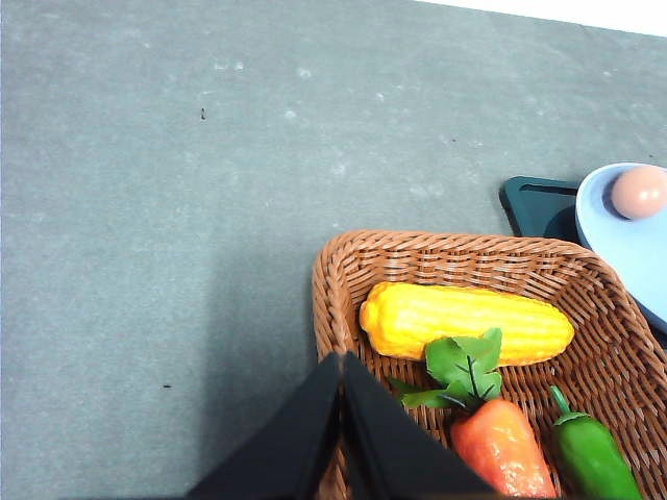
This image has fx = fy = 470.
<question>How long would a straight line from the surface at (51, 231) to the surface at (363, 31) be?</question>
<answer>My estimate is 41.9 centimeters.</answer>
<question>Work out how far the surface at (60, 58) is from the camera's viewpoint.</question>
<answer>Its depth is about 43.7 centimeters.</answer>
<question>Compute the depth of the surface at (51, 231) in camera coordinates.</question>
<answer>32.2 centimeters, roughly.</answer>
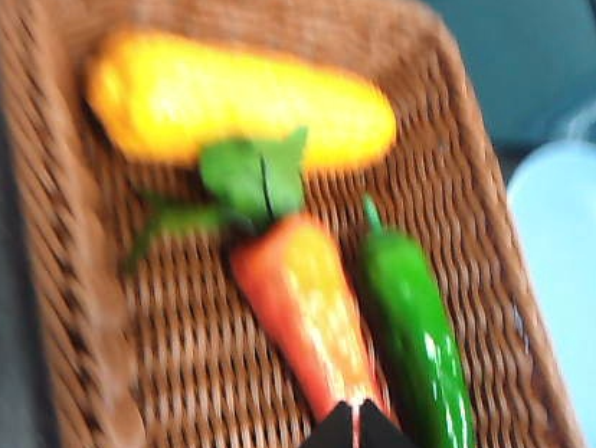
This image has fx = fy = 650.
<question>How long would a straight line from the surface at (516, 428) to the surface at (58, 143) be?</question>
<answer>My estimate is 20.9 centimeters.</answer>
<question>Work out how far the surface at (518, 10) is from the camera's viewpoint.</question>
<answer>Its depth is about 45.6 centimeters.</answer>
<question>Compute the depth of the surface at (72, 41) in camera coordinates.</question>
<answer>24.0 centimeters, roughly.</answer>
